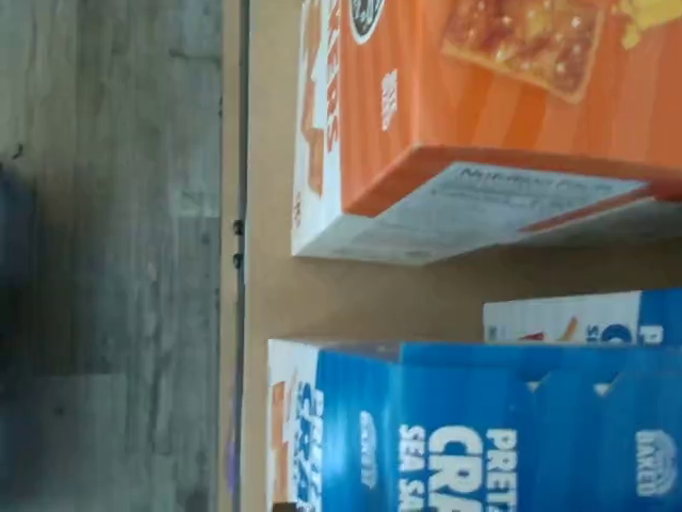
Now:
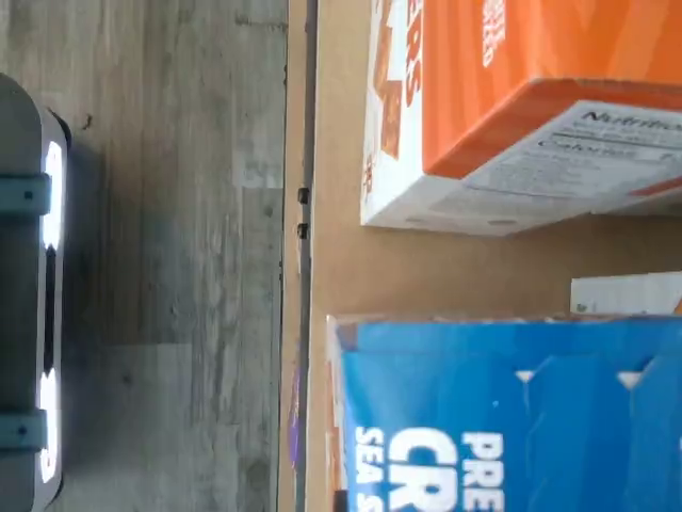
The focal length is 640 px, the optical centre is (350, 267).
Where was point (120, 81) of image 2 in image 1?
[53, 111]
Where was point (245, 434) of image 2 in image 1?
[182, 464]
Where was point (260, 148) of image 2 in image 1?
[196, 178]
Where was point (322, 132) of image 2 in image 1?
[255, 170]
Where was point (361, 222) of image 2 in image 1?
[292, 253]
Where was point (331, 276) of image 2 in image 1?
[265, 304]
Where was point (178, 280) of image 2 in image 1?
[112, 309]
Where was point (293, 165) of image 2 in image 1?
[229, 194]
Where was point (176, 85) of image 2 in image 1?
[110, 115]
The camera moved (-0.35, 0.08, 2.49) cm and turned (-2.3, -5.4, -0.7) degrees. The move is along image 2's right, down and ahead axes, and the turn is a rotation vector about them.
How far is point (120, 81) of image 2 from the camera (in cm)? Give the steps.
Same point in image 1: (53, 111)
Lens distortion: small
Without the rotation = (53, 111) rotated by (2.3, 5.4, 0.7) degrees = (123, 87)
Shift in y = 87 - 81 = 6 px, too small to triangulate
Estimated depth: about 100.5 cm
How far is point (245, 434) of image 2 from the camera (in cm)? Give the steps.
Same point in image 1: (182, 464)
Lens distortion: small
Without the rotation = (182, 464) rotated by (2.3, 5.4, 0.7) degrees = (244, 431)
Shift in y = 431 - 434 = -3 px, too small to triangulate
Estimated depth: about 99.7 cm
